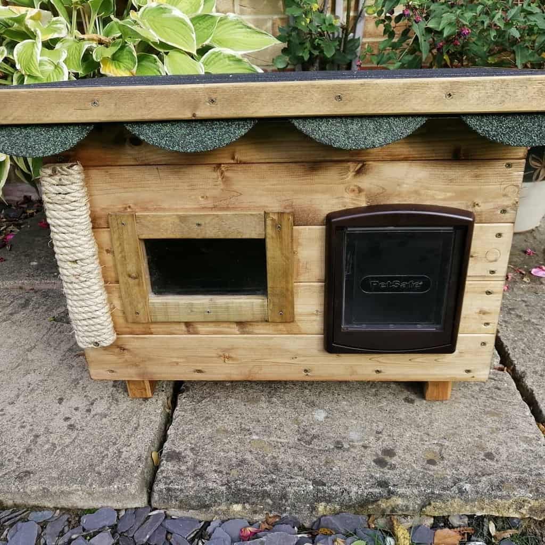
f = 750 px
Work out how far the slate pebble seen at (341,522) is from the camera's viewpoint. Approx. 106.4 cm.
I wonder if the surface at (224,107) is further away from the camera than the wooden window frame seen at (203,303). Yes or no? No.
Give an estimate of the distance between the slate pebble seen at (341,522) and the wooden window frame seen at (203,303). Approx. 37.4 cm.
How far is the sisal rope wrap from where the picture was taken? Approx. 108.0 cm.
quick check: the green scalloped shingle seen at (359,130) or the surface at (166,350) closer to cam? The green scalloped shingle seen at (359,130).
